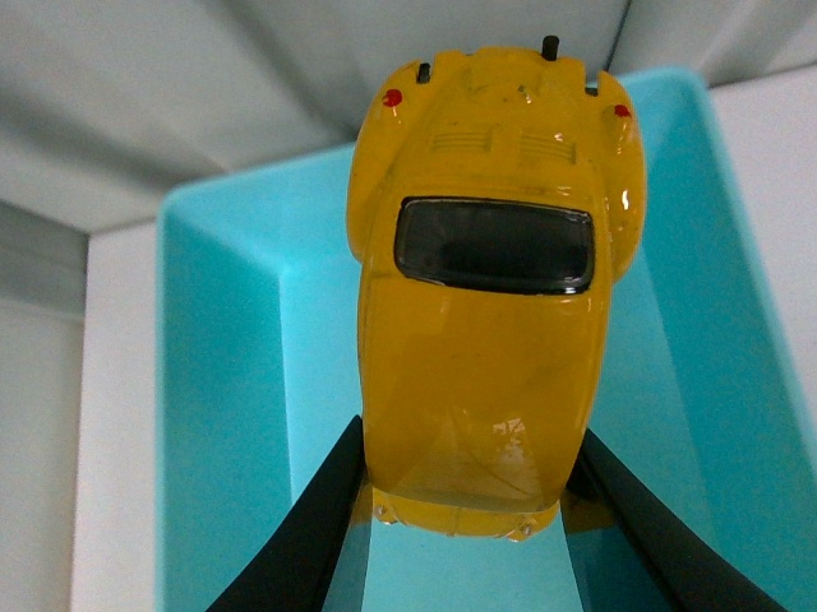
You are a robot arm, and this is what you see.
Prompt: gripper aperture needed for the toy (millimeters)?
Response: roughly 34 mm

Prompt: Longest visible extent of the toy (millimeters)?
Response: roughly 78 mm

